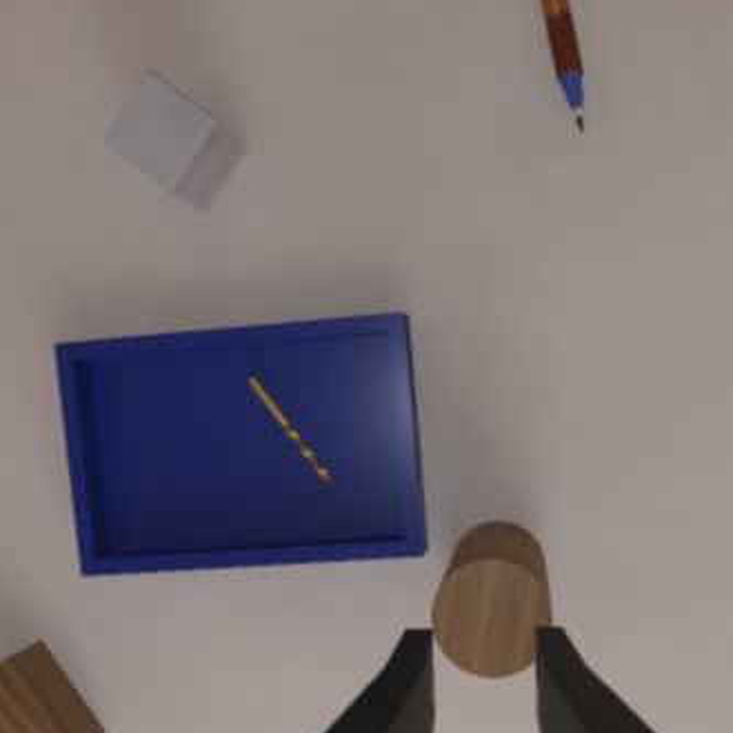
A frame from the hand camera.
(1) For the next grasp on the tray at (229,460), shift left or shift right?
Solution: Left
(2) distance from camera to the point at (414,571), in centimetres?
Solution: 29.5 cm
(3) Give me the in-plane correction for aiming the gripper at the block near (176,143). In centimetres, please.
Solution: 11.0 cm to the left and 15.0 cm up
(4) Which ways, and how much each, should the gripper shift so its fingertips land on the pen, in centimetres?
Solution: 2.7 cm to the right, 20.2 cm up and 11.9 cm forward
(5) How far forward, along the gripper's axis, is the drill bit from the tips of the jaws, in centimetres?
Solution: 12.9 cm
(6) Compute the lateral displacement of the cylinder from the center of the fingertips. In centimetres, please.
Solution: 0.3 cm to the right
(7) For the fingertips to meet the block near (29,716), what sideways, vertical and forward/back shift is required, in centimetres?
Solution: 18.1 cm to the left, 6.9 cm down and 12.0 cm forward
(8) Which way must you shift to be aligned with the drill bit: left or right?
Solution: Left
